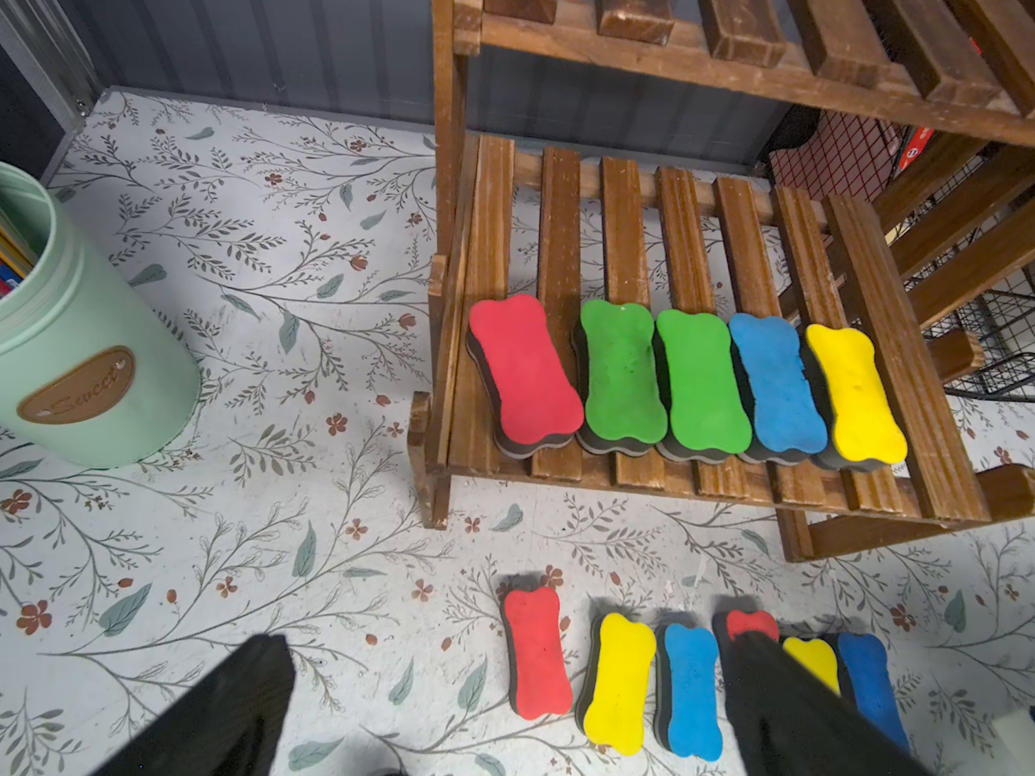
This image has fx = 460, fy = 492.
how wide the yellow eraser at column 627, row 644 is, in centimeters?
4 cm
